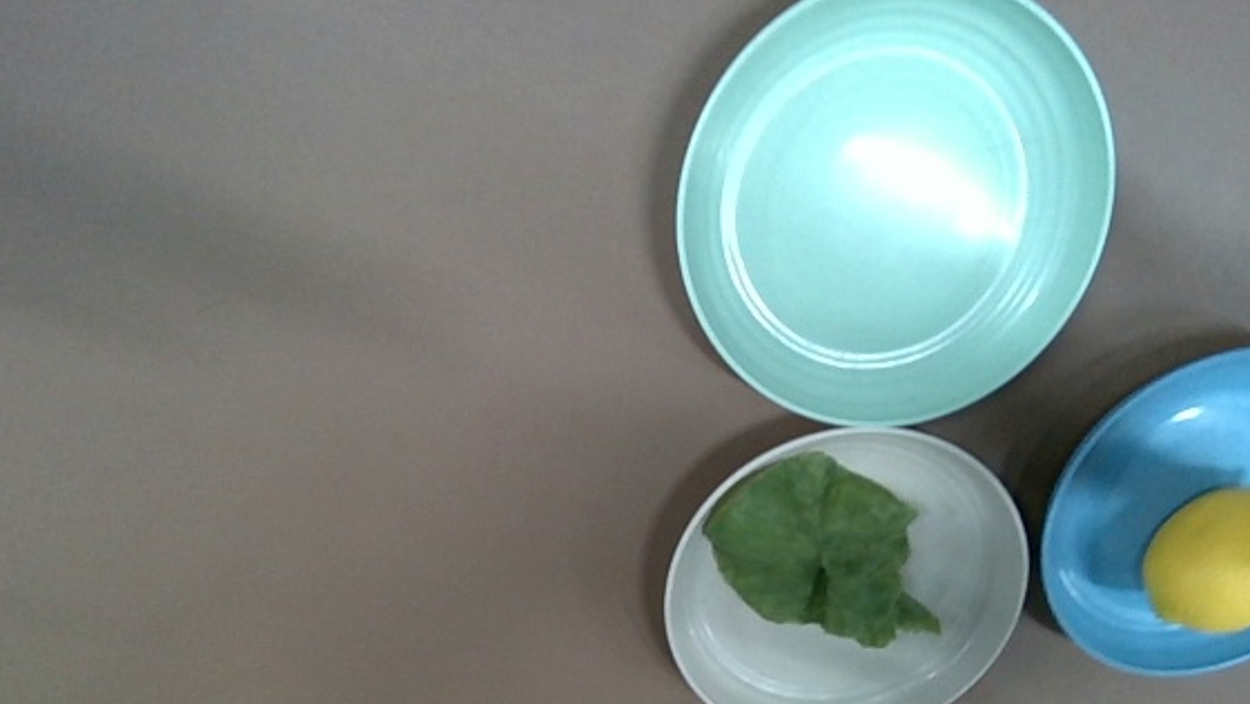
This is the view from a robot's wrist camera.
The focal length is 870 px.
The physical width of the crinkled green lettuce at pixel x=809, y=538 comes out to 0.10 metres.
